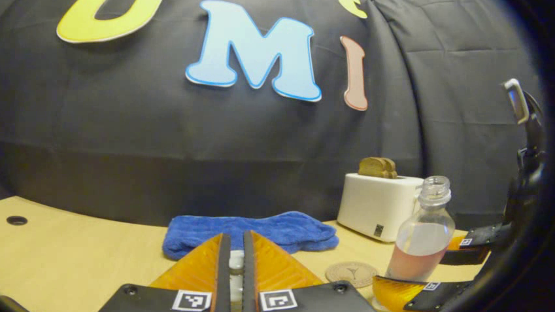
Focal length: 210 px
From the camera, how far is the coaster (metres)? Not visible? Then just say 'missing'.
0.289
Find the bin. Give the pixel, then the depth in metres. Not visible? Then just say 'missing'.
missing
